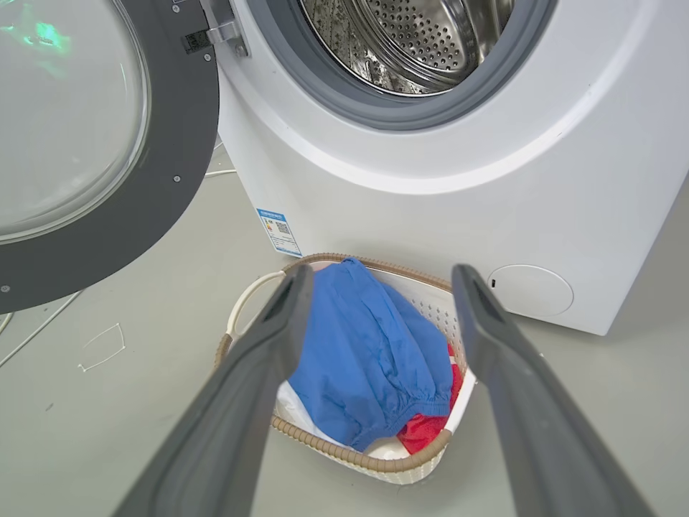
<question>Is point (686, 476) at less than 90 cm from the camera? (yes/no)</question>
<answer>Yes</answer>
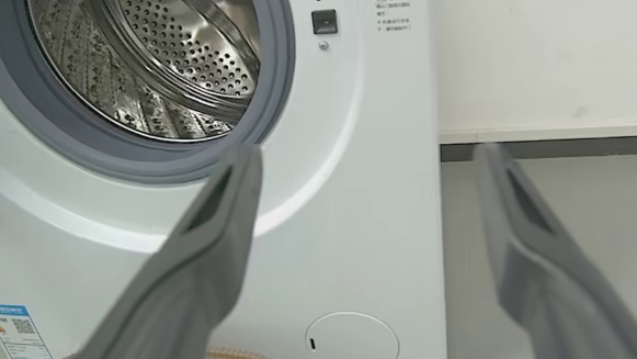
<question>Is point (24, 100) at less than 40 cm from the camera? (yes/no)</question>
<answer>No</answer>
